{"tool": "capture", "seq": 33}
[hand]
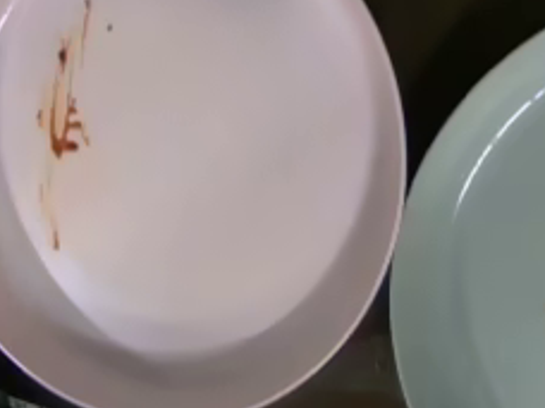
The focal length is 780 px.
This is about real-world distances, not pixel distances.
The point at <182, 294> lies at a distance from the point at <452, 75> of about 4.9in.
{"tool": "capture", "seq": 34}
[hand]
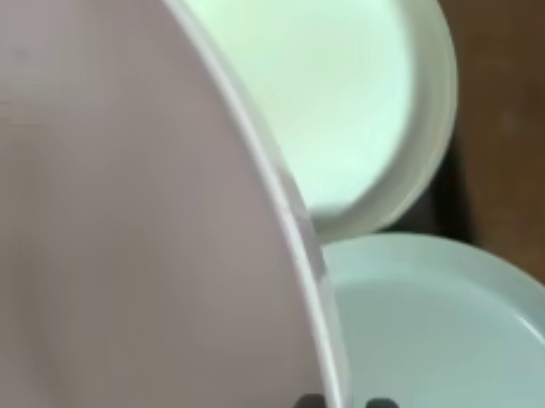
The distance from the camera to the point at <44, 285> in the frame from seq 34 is 4.7in.
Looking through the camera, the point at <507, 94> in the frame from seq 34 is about 15.5in away.
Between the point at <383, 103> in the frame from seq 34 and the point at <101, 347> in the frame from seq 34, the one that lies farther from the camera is the point at <383, 103> in the frame from seq 34.
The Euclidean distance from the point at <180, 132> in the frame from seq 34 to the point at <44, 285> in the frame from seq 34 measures 1.4in.
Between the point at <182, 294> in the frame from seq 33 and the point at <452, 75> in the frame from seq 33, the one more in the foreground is the point at <452, 75> in the frame from seq 33.
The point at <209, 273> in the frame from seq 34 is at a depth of 4.1in.
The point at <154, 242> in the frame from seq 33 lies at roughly 11.5in from the camera.
